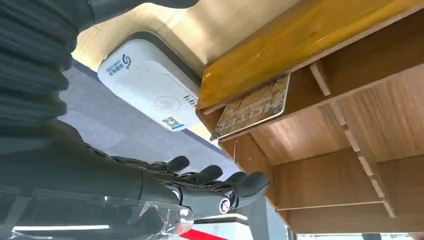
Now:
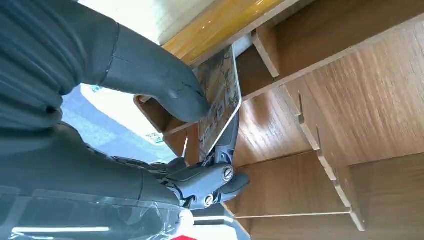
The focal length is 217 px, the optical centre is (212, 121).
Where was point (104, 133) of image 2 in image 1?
[115, 133]
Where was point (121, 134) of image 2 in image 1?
[132, 134]
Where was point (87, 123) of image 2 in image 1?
[98, 124]
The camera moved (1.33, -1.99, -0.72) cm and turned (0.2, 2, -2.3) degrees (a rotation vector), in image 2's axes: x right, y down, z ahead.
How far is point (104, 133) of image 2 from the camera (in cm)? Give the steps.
In image 1: (115, 133)
Lens distortion: small
Corrected for the turn = (115, 133) rotated by (-0.2, -2, 2.3) degrees = (105, 130)
Parallax in y = 130 − 133 = -3 px, too small to triangulate
Depth ≈ 198.1 cm
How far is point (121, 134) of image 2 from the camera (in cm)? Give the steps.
In image 1: (132, 134)
Lens distortion: small
Corrected for the turn = (132, 134) rotated by (-0.2, -2, 2.3) degrees = (123, 132)
Parallax in x = 123 − 121 = 2 px, too small to triangulate
Depth ≈ 196.3 cm
